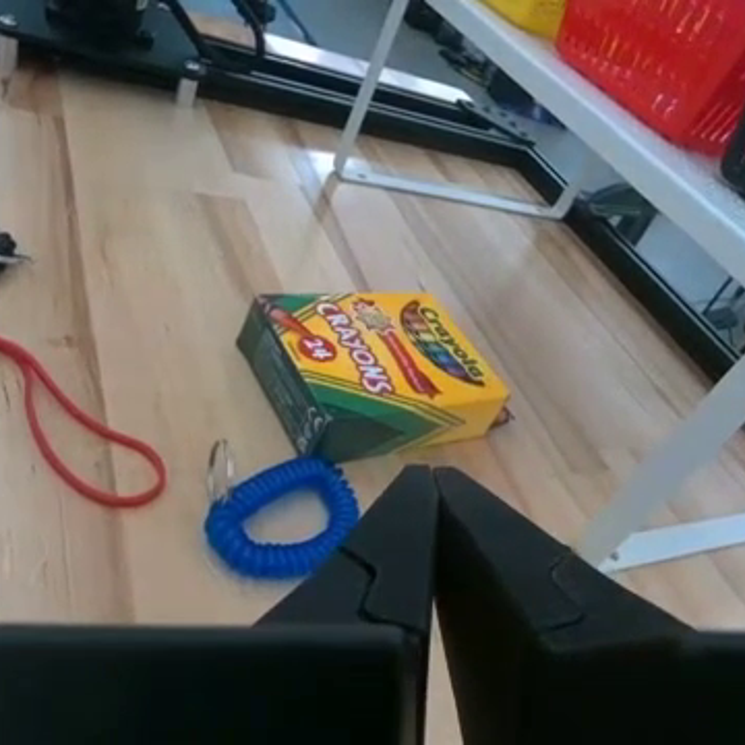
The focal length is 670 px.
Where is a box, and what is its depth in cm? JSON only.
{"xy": [379, 383], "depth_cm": 26.5}
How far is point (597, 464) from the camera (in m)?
0.331
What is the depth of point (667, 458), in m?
0.239
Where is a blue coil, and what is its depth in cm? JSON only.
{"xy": [261, 559], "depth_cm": 21.2}
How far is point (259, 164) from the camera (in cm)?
42.6
